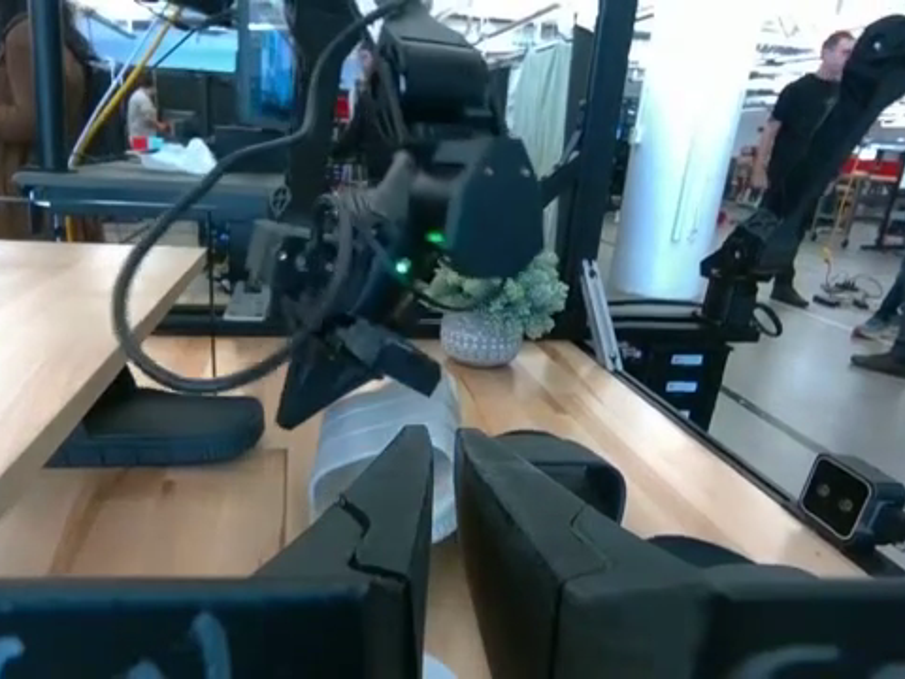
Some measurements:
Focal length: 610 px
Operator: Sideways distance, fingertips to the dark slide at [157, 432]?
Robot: Left 17.1 centimeters.
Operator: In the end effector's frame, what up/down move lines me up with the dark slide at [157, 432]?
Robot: Down 14.5 centimeters.
